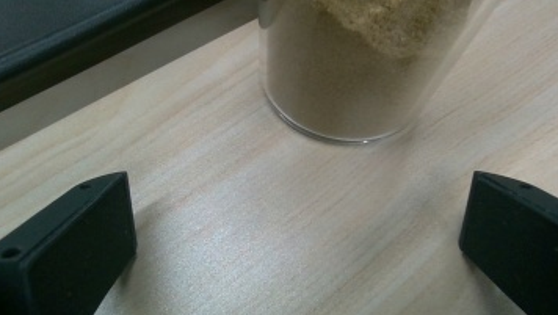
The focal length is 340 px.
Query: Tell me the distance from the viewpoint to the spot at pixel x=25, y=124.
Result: I'd say 4.3 inches.
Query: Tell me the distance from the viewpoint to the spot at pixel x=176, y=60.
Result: I'd say 5.0 inches.
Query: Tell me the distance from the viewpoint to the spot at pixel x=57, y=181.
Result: I'd say 4.0 inches.
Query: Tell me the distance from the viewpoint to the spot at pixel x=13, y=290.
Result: I'd say 2.0 inches.
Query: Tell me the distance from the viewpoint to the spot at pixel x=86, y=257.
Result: I'd say 2.5 inches.
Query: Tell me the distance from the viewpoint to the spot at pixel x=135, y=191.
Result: I'd say 4.0 inches.
